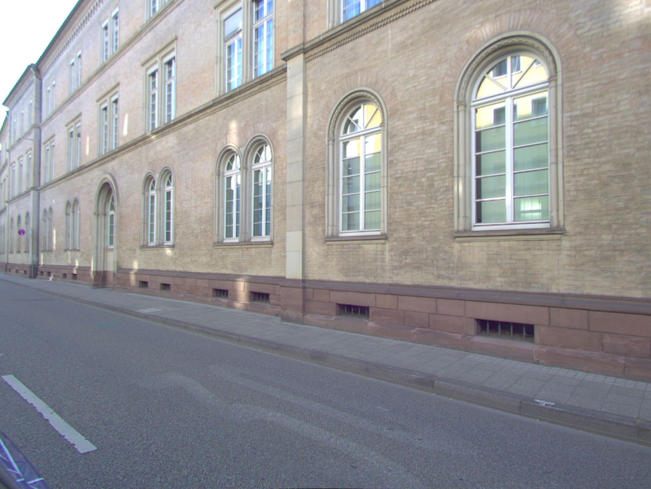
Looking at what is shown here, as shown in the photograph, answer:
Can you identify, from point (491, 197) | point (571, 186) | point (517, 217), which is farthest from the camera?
point (491, 197)

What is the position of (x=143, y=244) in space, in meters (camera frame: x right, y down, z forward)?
(-7.05, 0.01, 15.68)

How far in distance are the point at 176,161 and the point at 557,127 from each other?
11.7m

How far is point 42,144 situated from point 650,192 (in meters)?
32.8

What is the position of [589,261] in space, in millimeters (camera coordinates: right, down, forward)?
(3373, 216, 5199)

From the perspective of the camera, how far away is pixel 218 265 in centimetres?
1184

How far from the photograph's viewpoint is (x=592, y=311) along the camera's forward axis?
5102 mm

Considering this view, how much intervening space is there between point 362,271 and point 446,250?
5.78ft

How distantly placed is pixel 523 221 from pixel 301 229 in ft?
14.6

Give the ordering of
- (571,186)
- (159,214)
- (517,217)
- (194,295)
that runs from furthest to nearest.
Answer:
(159,214) → (194,295) → (517,217) → (571,186)

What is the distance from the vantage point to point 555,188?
18.3ft

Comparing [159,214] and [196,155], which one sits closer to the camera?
[196,155]

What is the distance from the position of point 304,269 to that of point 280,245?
4.51ft

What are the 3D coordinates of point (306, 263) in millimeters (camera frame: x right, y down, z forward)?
(-413, 400, 8855)

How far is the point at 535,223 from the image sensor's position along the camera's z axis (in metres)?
5.88

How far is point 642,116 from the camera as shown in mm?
4864

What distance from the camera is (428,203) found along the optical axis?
268 inches

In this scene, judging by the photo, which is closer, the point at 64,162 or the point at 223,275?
the point at 223,275

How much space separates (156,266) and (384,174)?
32.8 ft

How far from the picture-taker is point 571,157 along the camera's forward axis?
17.6 feet

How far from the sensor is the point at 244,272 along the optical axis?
35.8ft

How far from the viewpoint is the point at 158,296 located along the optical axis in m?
14.2
